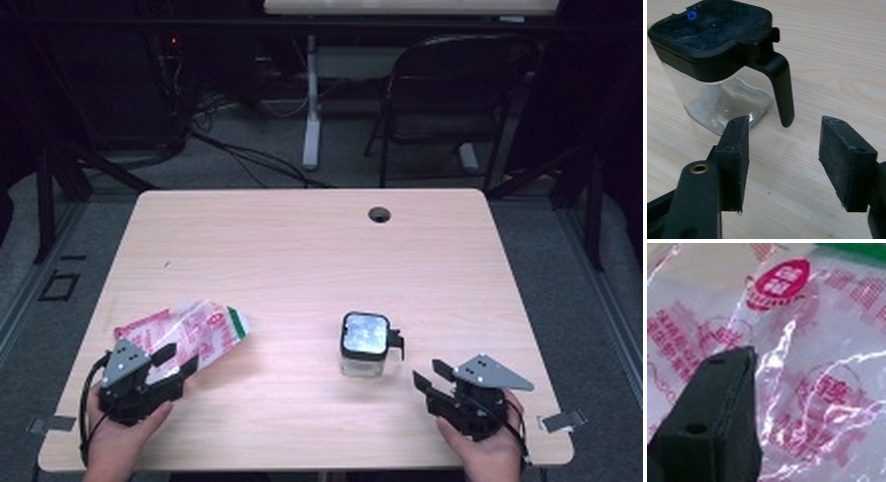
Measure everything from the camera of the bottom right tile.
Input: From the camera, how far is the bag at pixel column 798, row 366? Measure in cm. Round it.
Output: 17 cm
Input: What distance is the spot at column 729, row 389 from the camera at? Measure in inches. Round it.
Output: 4 in
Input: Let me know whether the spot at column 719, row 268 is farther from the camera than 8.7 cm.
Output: yes
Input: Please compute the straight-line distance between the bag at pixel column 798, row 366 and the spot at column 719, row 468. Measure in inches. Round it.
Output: 4 in
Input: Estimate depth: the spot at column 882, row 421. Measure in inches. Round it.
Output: 6 in
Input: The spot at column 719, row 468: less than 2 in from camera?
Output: no
